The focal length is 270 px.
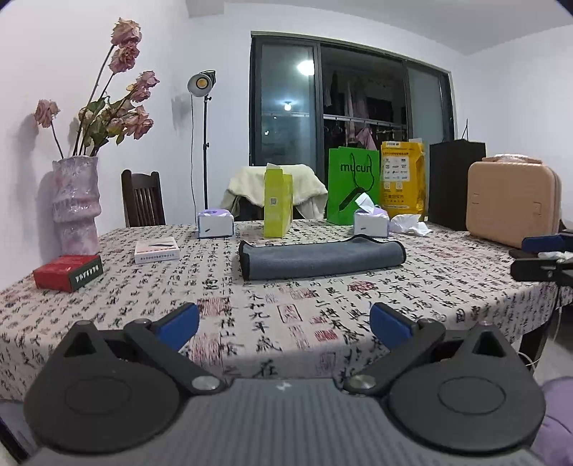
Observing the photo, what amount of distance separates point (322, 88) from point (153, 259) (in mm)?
2387

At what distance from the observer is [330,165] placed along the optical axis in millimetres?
945

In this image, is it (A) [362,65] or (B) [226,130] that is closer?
(B) [226,130]

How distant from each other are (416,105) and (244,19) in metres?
2.050

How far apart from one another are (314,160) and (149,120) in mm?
2068

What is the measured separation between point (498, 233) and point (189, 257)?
0.816m

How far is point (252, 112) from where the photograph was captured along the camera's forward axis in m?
2.207

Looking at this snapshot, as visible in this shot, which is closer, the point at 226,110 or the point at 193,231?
the point at 193,231

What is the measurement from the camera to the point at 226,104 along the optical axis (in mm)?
2072

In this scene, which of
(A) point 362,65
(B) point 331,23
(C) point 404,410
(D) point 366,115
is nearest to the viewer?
(C) point 404,410

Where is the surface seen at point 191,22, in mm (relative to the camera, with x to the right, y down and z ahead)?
(-896, -2071, 1813)

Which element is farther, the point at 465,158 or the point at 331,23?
the point at 331,23

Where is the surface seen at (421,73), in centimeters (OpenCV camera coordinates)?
(160.2, -194.4, 240.4)

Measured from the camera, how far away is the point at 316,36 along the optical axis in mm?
2080

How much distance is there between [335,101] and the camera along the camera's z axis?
2.919 m

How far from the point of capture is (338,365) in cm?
25.2

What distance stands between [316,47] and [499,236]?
2465 millimetres

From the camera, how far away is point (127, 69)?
16.92 inches

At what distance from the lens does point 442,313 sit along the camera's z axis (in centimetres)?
28.5

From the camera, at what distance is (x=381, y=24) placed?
6.985ft

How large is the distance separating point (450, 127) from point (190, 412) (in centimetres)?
349.8

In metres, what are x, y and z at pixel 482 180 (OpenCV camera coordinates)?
(0.592, -0.176, 0.628)

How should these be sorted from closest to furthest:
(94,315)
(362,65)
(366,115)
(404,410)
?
(404,410) → (94,315) → (362,65) → (366,115)
